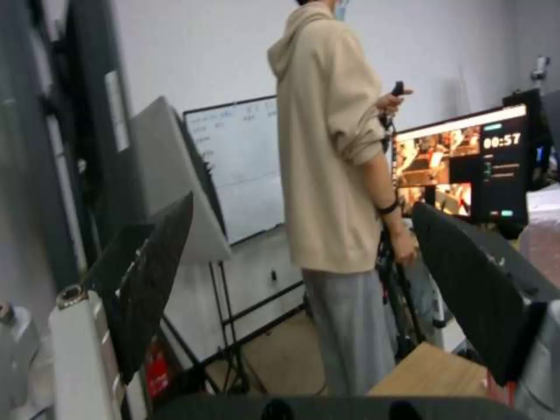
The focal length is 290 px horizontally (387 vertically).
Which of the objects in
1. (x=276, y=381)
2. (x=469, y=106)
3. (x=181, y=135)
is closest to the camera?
(x=181, y=135)

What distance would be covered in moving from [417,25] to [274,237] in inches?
107.49

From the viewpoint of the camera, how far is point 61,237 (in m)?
0.506

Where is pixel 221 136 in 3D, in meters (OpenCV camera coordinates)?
(-0.518, -0.496, 2.544)

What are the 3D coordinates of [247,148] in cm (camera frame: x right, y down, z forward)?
(-29.8, -42.9, 264.4)

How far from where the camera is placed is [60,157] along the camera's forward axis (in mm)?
526

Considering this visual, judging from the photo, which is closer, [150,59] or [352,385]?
[352,385]

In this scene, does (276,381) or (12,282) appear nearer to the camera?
(12,282)

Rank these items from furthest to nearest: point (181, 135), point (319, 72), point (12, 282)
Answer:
point (181, 135) → point (319, 72) → point (12, 282)

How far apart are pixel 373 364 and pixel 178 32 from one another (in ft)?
8.340

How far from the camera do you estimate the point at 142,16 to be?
2.425 m

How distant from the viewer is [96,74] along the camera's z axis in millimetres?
399

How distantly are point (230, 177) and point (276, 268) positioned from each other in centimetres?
88.2

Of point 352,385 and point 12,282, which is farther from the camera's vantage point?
point 352,385

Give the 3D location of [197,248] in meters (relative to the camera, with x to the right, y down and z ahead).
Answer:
(-0.464, 0.165, 1.609)

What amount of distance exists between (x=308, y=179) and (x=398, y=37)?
10.481 ft

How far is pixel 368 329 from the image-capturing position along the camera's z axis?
40.37 inches

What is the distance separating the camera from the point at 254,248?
2873 millimetres

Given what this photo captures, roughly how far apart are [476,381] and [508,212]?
74.8 centimetres

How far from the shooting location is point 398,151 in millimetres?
1640

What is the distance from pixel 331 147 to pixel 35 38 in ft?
2.469

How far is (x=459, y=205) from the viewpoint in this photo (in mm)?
1322

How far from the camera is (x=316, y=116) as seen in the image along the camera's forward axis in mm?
931
